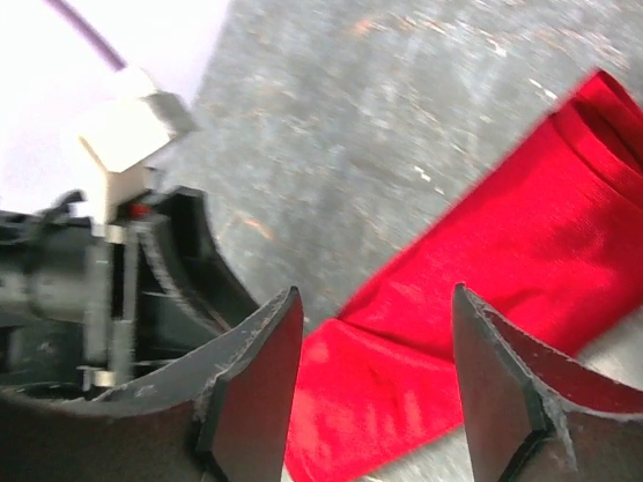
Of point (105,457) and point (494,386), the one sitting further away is point (494,386).
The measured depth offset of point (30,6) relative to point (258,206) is 138 millimeters.
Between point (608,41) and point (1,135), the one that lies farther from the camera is point (1,135).
